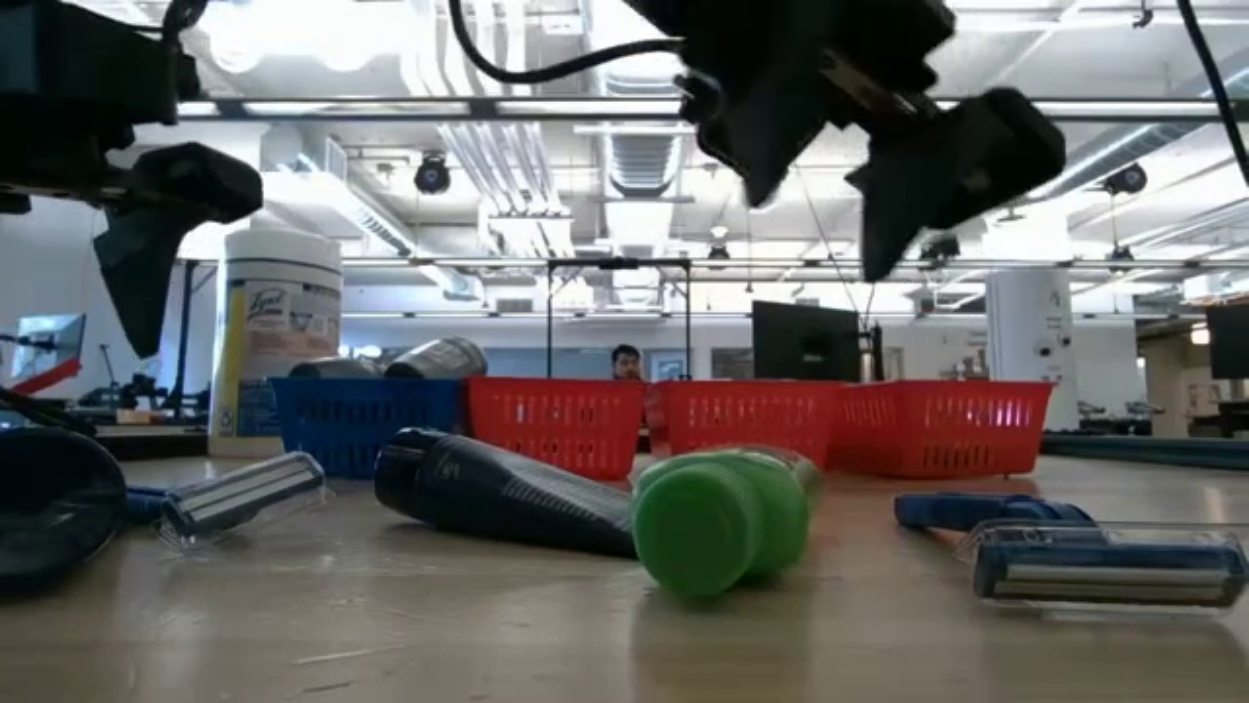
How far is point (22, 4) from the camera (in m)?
0.230
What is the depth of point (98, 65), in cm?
24.5
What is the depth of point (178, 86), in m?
0.281
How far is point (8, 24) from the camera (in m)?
0.234
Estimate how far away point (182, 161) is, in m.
0.320
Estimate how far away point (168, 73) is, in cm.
27.0
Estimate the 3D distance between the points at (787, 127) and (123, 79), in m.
0.259
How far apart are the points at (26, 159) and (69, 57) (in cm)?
6.9
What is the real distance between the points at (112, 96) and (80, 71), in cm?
2.1
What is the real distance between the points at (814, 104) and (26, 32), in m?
0.305
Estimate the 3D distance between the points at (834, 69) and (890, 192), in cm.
5.2
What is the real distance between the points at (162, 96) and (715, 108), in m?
0.236
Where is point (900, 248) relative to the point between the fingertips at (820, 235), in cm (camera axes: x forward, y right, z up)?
0.7, 2.9, -0.3
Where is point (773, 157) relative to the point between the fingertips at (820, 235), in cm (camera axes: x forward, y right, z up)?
-1.5, -1.9, 2.1
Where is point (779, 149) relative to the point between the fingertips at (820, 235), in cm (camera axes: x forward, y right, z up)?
-1.3, -1.7, 2.4
